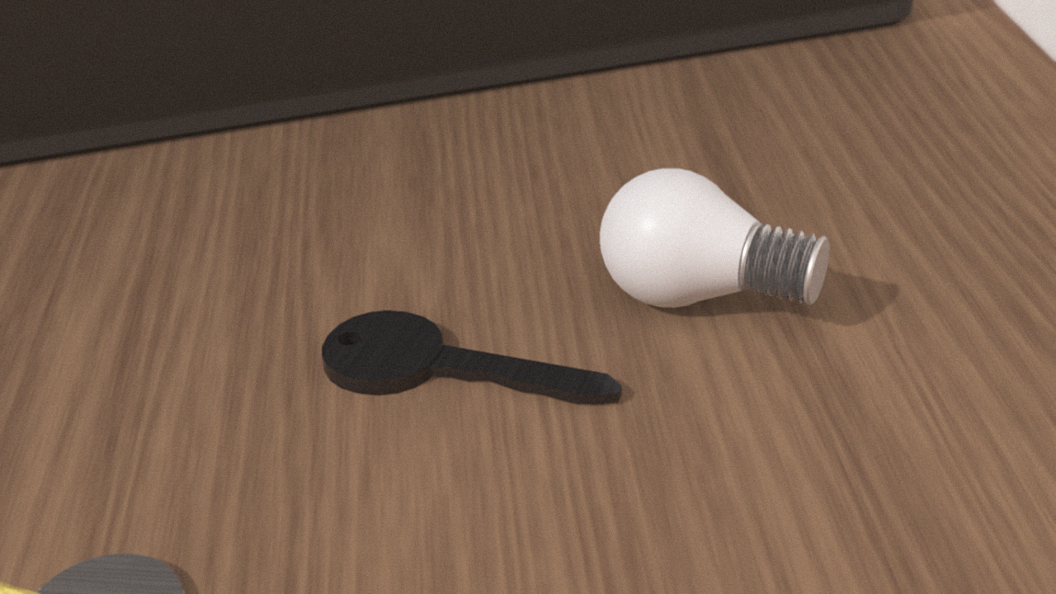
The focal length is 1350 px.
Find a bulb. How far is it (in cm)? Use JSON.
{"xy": [702, 245], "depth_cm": 22.1}
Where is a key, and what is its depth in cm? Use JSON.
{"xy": [421, 355], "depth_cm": 22.2}
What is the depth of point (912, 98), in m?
0.301
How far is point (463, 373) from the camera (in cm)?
21.9
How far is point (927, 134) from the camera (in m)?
0.287
